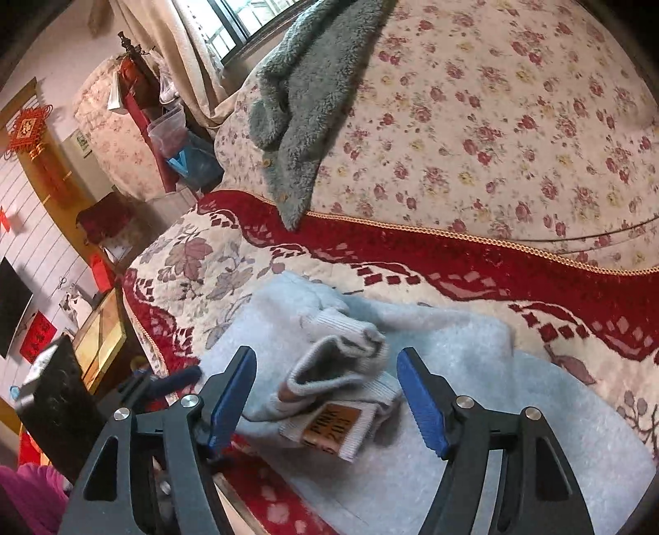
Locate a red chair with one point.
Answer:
(140,103)

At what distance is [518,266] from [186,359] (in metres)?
0.59

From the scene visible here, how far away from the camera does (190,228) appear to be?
0.71 m

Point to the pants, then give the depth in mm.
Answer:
(474, 362), 191 mm

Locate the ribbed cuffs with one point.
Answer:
[342,350]

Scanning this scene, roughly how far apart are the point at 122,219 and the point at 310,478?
1670 mm

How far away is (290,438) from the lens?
17.7cm

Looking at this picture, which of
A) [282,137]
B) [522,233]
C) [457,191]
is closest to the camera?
[522,233]

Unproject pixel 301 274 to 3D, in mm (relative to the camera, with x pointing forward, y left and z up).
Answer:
(475, 46, 18)

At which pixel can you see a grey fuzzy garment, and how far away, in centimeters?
[305, 103], 45.2 centimeters

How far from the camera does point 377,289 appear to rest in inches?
14.87

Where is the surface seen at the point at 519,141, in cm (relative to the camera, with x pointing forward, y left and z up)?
(25.0, -29.1, 21.3)

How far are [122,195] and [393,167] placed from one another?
1.70 metres

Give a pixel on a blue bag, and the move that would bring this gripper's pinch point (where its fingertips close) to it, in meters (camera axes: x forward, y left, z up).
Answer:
[194,161], offset (0.790, 0.586, 0.581)

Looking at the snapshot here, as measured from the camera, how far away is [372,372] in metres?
0.18

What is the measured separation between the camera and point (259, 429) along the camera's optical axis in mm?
196

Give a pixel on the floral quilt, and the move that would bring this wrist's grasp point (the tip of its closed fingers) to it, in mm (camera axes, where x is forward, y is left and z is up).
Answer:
[494,124], offset (137, -259, 283)

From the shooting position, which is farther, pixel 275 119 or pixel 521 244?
pixel 275 119

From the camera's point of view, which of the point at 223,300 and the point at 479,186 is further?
the point at 223,300

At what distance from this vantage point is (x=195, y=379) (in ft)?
0.65

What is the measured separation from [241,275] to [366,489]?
1.694 feet

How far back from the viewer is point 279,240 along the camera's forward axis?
0.64m

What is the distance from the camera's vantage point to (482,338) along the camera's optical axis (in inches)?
7.94
